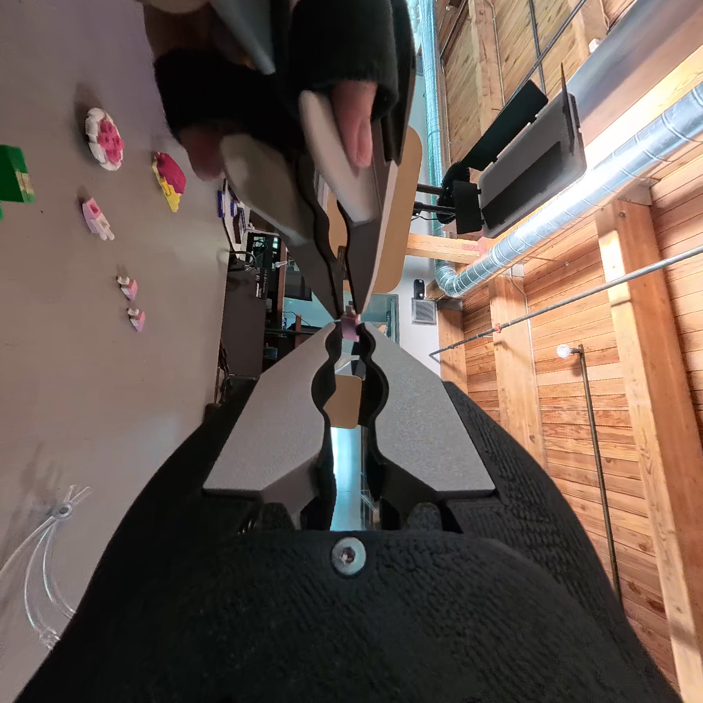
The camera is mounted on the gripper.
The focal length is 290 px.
d(the black fingerless glove at (342, 45), the white-and-pink round brick flower at (104, 138)):
0.16 meters
depth of the grey table at (75, 380):
0.16 meters
more remote of the black fingerless glove at (342, 45) and pixel (358, 323):
pixel (358, 323)
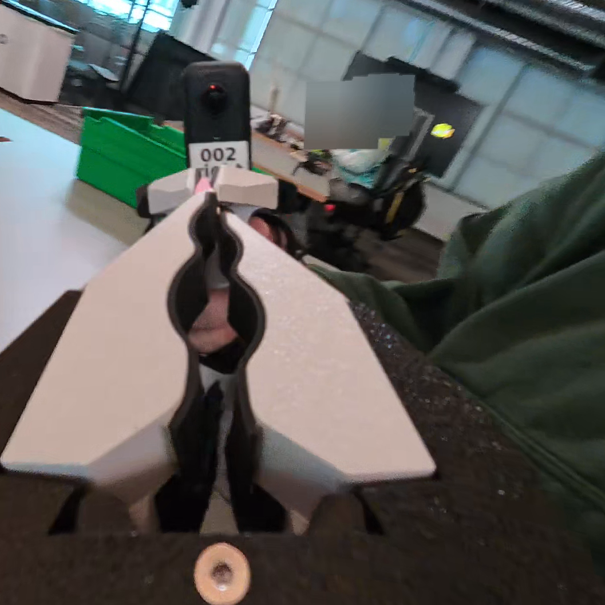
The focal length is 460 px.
d(the green bin at (125, 157), pixel (586, 202)):
0.52 meters
depth of the green jacket sleeve at (589, 300):
0.31 meters
more remote of pixel (586, 202) and the green bin at (125, 157):
the green bin at (125, 157)
